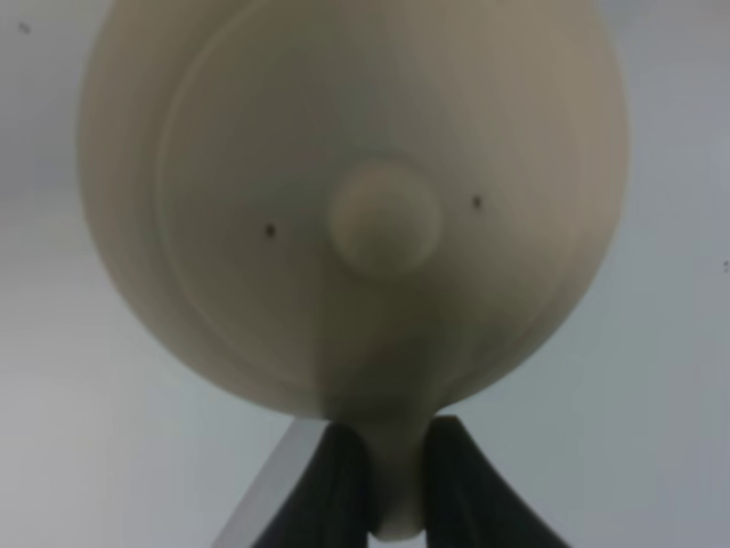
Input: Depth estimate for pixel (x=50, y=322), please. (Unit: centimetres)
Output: 24.0 centimetres
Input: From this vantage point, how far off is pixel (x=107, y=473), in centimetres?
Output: 28.9 centimetres
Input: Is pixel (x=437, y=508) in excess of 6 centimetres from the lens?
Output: yes
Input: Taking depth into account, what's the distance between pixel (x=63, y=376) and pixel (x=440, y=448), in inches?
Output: 7.8 inches
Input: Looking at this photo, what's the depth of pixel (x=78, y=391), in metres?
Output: 0.263 metres
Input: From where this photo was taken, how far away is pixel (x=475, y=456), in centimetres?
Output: 9.9 centimetres
